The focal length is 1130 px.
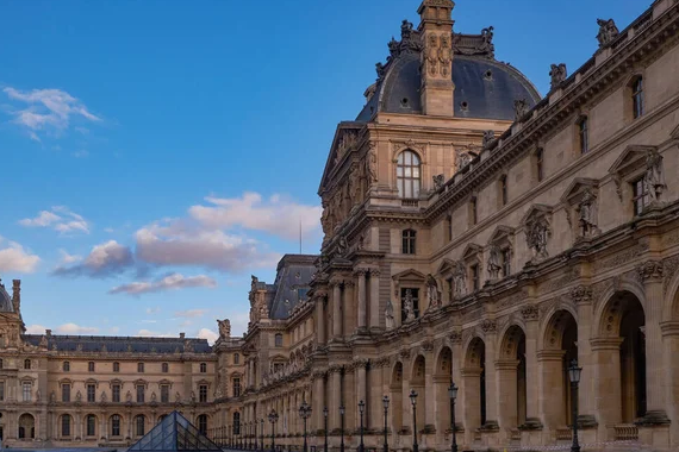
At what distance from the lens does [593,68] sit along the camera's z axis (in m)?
42.8

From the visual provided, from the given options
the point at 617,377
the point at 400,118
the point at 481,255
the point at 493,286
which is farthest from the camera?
the point at 400,118

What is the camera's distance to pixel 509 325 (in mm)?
45052

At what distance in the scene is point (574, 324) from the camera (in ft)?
138

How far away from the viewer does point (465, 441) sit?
50.2 meters

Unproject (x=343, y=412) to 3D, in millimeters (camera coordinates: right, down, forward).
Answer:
(251, 11189, 67824)

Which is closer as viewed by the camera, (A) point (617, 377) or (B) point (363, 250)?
(A) point (617, 377)

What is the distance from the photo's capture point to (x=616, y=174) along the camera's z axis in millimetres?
41633

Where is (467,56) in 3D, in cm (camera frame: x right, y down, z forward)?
(844, -1119, 7447)

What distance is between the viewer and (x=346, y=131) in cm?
7549

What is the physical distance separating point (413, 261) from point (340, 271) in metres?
5.36

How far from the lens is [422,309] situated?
222 ft

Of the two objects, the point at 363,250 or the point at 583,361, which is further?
the point at 363,250

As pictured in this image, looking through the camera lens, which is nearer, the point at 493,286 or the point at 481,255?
the point at 493,286

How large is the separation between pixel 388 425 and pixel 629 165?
28.3m

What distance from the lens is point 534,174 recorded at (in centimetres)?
5067

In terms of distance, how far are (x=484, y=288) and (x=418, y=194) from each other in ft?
73.0

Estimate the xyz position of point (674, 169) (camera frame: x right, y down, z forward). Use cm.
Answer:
(1110, -187, 3738)

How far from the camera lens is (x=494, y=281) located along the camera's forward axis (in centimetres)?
4711

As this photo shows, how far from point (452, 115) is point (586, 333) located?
34.6 m

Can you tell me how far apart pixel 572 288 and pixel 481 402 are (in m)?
17.9

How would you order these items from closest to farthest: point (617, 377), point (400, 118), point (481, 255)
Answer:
1. point (617, 377)
2. point (481, 255)
3. point (400, 118)

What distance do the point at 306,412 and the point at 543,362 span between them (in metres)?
37.2
